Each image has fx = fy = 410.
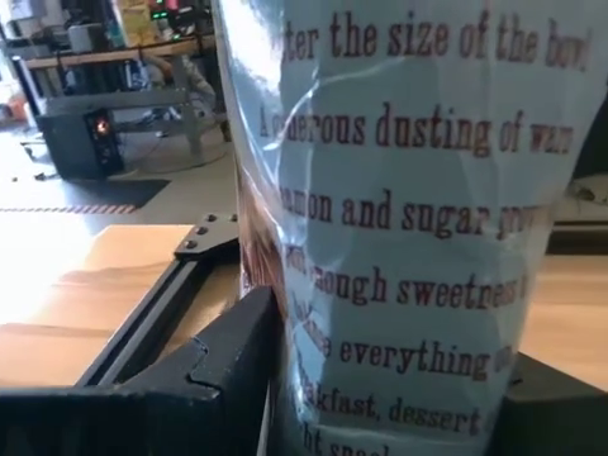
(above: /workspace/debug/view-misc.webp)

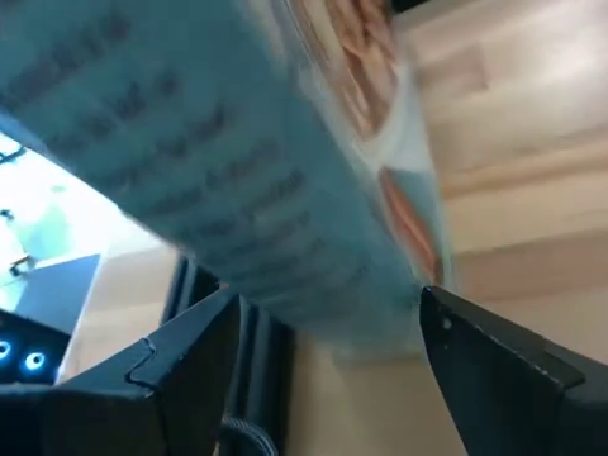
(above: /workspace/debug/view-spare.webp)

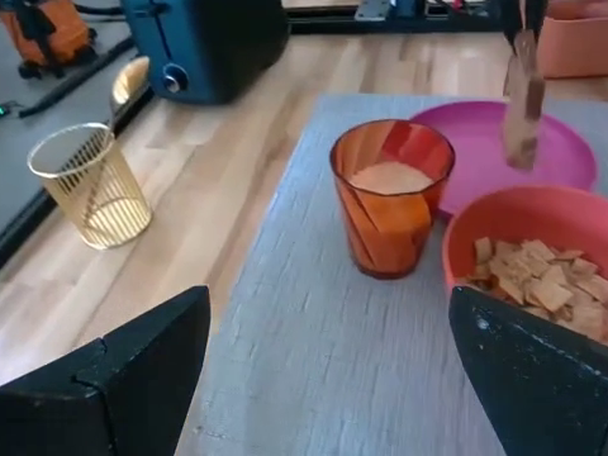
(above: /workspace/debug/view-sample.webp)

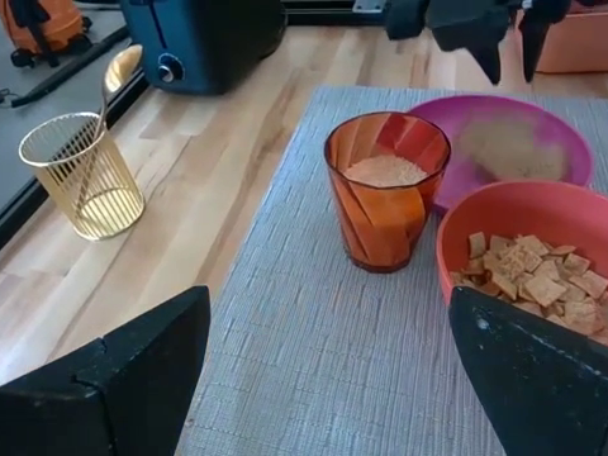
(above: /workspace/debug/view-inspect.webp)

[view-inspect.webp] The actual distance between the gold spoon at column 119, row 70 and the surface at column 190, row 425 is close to 1 foot.
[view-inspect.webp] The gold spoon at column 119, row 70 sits 1 foot from the camera.
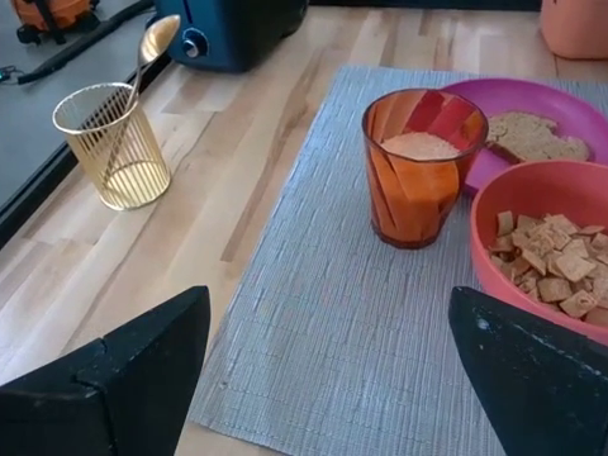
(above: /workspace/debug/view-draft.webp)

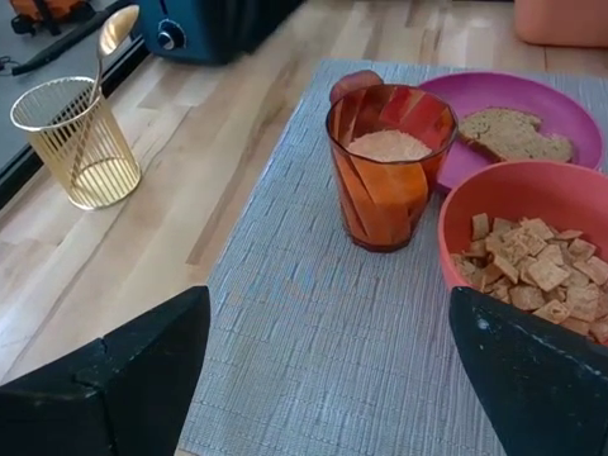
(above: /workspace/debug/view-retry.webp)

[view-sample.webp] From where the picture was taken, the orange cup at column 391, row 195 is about 1 foot away.
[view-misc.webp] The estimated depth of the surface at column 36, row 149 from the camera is 12 feet.
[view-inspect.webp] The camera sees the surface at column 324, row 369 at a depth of 1 foot.
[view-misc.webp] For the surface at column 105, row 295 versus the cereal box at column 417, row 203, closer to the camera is the cereal box at column 417, row 203.
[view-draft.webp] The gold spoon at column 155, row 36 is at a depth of 1 foot.
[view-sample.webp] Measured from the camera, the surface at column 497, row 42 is 2 feet away.
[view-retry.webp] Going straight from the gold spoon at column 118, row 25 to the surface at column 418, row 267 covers 1 foot.
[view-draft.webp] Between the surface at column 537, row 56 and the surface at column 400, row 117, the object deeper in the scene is the surface at column 537, row 56.
